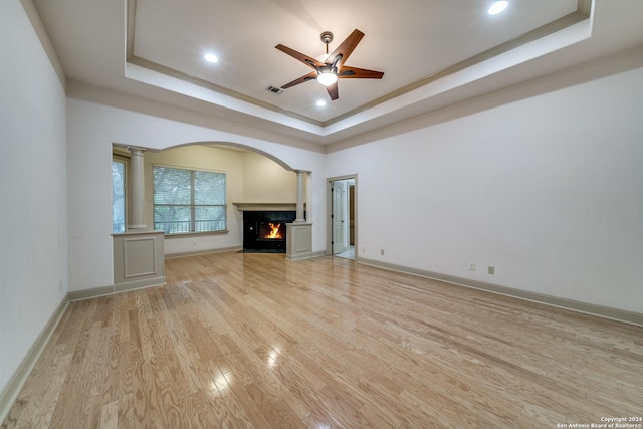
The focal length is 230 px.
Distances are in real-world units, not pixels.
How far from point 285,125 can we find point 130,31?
262 cm

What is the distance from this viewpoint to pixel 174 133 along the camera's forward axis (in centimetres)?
388

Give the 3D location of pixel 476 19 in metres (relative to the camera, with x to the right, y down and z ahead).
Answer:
(1.67, -2.09, 2.43)

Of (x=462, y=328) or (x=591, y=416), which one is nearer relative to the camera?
(x=591, y=416)

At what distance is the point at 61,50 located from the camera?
2510mm

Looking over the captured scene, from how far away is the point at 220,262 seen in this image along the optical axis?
216 inches

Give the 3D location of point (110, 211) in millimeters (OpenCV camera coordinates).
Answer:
(-3134, -45, 3350)

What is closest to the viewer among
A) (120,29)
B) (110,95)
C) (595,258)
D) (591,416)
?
(591,416)

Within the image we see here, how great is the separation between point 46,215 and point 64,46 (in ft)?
6.03

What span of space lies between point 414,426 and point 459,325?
1512 millimetres

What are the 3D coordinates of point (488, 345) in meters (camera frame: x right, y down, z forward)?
(1.56, 1.22, 2.11)

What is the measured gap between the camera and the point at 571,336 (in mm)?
2252

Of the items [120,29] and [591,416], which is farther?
[120,29]

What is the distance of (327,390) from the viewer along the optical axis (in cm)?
158

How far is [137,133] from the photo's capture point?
3.54 meters

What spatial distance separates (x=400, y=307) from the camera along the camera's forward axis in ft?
9.52

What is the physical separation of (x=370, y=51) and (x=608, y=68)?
2749 mm

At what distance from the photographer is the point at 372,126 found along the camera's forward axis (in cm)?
479

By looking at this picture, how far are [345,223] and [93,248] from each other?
537 cm

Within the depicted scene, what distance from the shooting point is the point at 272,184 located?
7066mm

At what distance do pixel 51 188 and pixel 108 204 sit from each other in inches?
36.3

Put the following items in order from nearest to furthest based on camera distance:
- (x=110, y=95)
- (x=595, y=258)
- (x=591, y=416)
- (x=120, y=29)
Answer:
1. (x=591, y=416)
2. (x=120, y=29)
3. (x=595, y=258)
4. (x=110, y=95)

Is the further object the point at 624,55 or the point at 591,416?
the point at 624,55
